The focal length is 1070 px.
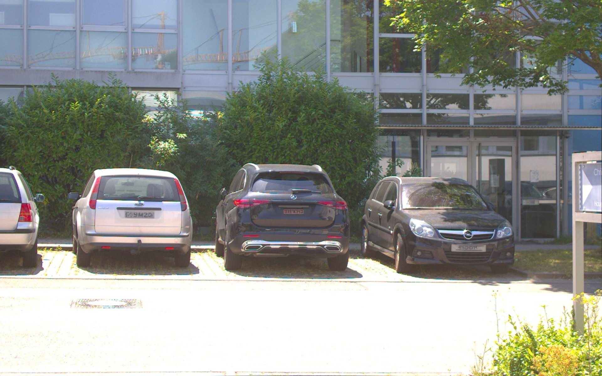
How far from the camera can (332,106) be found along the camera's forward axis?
72.7ft

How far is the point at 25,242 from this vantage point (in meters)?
15.0

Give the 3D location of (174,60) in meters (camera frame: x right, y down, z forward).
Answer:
(-2.99, -2.95, 25.75)

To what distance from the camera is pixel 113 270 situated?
51.6ft

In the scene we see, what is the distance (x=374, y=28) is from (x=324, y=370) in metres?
23.3

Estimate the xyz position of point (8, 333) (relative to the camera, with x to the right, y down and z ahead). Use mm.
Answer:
(-2715, 1391, 10059)

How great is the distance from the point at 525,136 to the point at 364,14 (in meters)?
6.88

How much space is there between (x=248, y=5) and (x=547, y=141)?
8.82m

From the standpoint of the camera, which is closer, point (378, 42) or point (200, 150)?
point (200, 150)

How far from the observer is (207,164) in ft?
71.6

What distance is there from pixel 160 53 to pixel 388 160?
6.11 meters

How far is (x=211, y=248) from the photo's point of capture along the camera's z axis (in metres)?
19.7

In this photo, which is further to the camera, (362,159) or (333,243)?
(362,159)

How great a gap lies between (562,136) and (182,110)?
35.8 feet

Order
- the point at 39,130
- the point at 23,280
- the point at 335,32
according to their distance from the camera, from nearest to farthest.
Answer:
the point at 23,280
the point at 39,130
the point at 335,32

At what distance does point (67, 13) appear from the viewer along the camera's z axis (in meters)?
25.3

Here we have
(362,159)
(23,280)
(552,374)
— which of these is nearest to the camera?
(552,374)

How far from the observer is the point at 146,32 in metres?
25.5

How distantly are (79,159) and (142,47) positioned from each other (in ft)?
17.4

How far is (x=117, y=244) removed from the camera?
15.6m

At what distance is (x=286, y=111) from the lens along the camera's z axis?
71.9 feet

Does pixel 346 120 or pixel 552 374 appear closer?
pixel 552 374

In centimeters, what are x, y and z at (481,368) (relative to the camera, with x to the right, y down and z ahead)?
(152, 153, 896)
